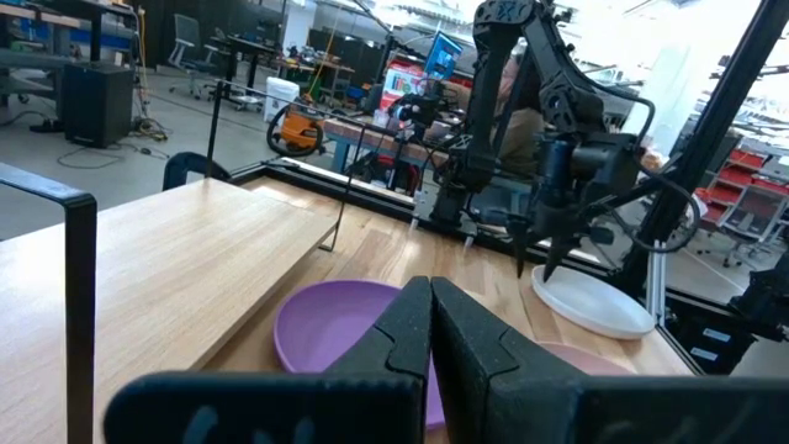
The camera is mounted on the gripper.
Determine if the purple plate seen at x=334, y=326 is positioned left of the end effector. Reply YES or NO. YES
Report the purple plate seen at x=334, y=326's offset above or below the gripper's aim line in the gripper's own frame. down 0.175 m
